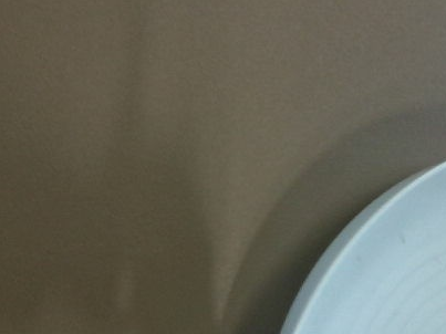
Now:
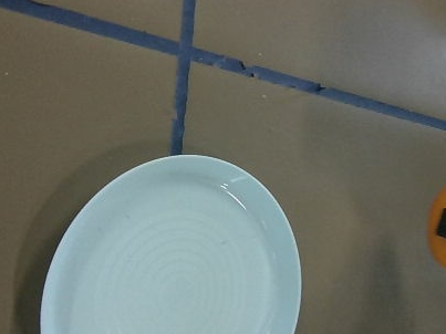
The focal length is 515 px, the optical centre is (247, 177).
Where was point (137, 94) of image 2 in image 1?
[438, 22]
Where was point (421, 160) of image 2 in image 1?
out of view
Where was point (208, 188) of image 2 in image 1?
out of view
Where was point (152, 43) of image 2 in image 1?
out of view
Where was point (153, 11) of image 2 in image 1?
out of view
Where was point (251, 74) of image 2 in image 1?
out of view
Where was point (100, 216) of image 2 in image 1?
[366, 238]
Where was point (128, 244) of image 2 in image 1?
[398, 285]
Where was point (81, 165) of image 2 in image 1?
[339, 144]
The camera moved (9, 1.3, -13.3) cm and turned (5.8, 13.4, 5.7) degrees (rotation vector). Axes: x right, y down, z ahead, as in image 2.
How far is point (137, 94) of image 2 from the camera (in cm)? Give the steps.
In image 1: (438, 22)
Lens distortion: small
Without the rotation = (438, 22) rotated by (-5.8, -13.4, -5.7) degrees = (295, 73)
Parallax in x = 295 - 137 = 158 px
Pixels from centre = 295 - 247 = 48 px
Depth = (focal length · move right - pixels from centre · move ahead) / parallax = (515 · 9 - 48 · (-13.3)) / 158 = (4635 - (-638.4)) / 158 = 5273.4 / 158 = 33.4 cm
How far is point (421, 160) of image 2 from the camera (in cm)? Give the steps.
In image 1: out of view, so can't triangulate
Depth ≈ 51.3 cm
